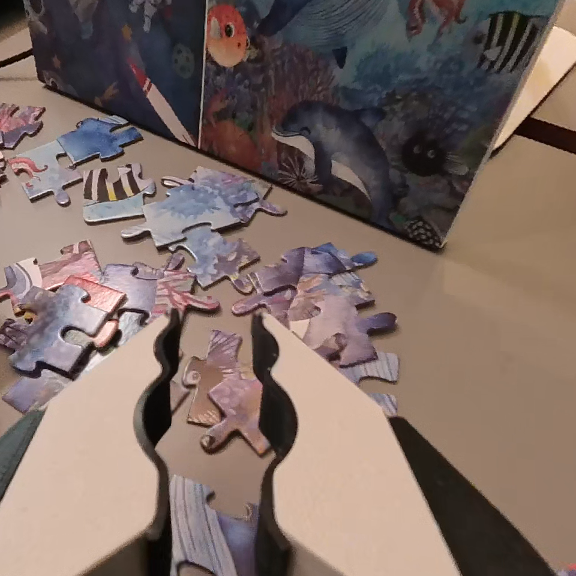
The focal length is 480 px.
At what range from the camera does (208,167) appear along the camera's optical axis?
0.296 meters

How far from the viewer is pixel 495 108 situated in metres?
0.219

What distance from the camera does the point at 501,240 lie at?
26.1cm

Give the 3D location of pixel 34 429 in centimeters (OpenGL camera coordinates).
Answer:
(-4.7, -2.6, -8.0)

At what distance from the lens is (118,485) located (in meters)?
0.071

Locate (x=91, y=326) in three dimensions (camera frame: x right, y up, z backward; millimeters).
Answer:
(-92, -19, -211)

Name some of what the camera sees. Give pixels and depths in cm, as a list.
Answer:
- upright puzzle box (328, 45): 24.4 cm

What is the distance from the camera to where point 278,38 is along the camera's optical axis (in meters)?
0.254

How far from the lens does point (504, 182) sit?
29.2cm

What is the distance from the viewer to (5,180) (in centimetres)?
28.5

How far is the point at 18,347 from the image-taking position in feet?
0.661
